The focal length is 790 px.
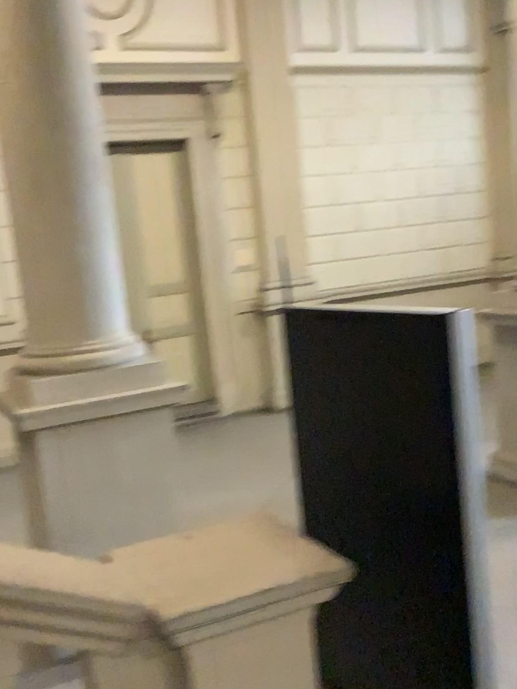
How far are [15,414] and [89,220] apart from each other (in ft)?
3.45

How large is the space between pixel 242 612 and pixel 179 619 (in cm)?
14

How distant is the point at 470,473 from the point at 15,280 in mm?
2963

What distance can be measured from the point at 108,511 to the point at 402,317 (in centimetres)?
277

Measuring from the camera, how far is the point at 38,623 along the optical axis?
5.09 feet

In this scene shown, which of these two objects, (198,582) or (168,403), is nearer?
(198,582)

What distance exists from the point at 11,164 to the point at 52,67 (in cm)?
52

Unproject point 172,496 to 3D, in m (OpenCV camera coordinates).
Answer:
(-0.48, 0.84, 4.35)

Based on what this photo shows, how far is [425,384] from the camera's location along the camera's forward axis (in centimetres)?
174

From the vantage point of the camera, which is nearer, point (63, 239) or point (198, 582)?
point (198, 582)

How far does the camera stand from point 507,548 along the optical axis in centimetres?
478

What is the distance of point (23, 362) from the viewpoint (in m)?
4.08

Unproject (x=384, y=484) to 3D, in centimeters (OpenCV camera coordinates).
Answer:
(31, 34, 194)

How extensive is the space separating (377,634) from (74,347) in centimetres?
250

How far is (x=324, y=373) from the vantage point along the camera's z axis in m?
2.12

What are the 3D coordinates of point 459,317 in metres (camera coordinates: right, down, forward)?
(0.43, -0.06, 1.71)

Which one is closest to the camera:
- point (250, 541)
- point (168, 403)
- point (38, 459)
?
point (250, 541)

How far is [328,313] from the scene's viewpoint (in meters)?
2.07

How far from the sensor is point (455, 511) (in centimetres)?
173

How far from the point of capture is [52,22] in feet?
12.9

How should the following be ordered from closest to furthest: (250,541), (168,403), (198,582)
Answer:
(198,582), (250,541), (168,403)

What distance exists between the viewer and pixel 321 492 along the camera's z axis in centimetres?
221

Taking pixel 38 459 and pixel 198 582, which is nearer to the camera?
pixel 198 582
